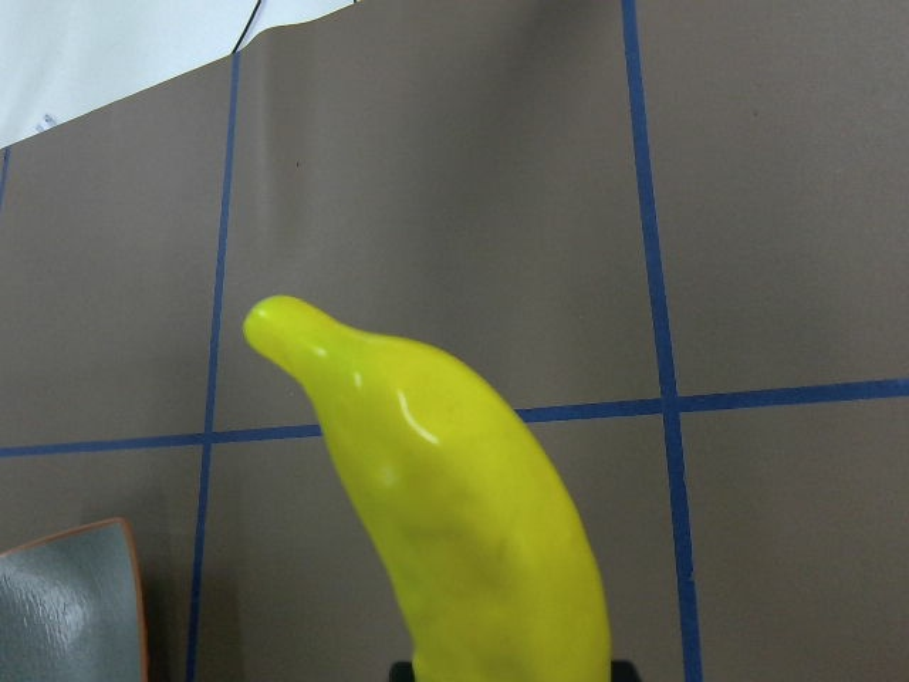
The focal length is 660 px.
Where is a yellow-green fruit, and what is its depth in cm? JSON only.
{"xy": [459, 496], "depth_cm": 11.7}
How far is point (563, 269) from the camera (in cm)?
47.0
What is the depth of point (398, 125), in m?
0.56
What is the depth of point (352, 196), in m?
0.57
